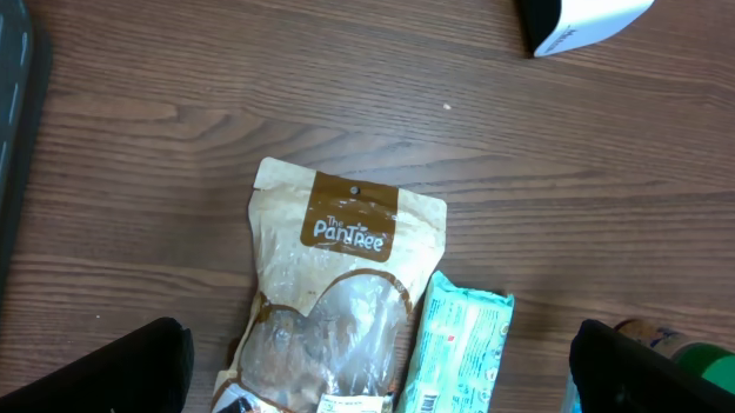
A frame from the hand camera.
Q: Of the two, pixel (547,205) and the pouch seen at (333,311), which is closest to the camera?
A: The pouch seen at (333,311) is closer to the camera.
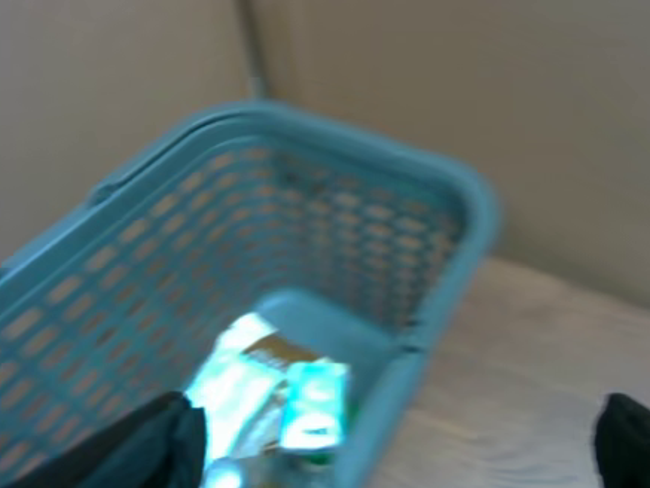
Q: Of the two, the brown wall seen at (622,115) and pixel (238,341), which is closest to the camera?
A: The brown wall seen at (622,115) is closer to the camera.
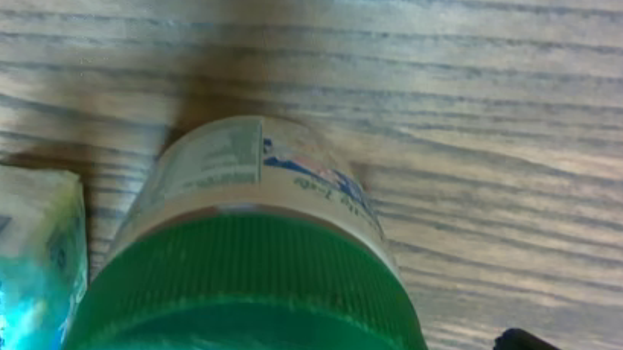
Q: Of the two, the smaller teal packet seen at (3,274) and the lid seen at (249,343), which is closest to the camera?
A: The lid is closer to the camera.
